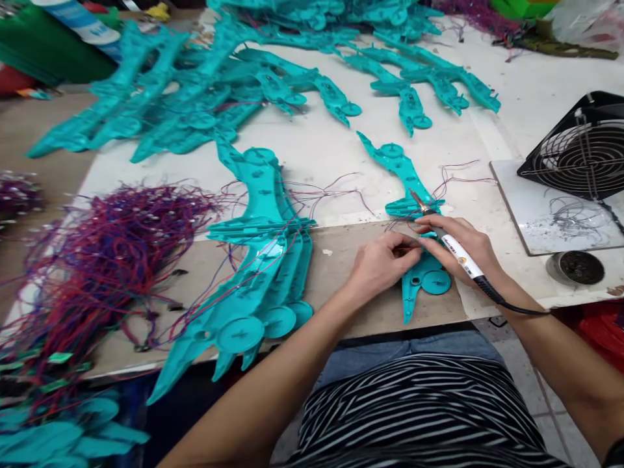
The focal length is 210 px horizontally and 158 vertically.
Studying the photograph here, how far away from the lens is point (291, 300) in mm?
313

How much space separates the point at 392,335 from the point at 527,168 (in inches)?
17.46

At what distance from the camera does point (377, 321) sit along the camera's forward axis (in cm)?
27.0

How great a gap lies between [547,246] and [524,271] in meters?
0.065

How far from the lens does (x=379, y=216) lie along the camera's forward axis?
33.3 cm

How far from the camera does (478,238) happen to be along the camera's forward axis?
0.166 meters

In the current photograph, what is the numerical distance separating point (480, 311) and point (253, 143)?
566mm

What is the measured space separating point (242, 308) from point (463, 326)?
0.397 metres

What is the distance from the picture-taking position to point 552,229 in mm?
200

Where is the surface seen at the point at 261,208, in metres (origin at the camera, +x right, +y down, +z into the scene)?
(-0.061, -0.046, 0.343)

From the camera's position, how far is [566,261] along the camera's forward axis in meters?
0.176

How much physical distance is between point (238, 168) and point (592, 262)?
55.8cm

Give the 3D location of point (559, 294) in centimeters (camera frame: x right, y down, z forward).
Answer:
(33.0, 11.7, 17.7)

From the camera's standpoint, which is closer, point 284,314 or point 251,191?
point 284,314

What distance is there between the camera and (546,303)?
180 mm

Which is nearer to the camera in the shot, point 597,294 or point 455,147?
point 597,294

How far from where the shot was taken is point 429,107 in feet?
1.282

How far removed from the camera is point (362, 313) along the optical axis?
285 mm

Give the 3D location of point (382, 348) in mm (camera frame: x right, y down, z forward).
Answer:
(112, 259, 337)

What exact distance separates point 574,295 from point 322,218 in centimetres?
41.4

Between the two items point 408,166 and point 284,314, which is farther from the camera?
point 408,166
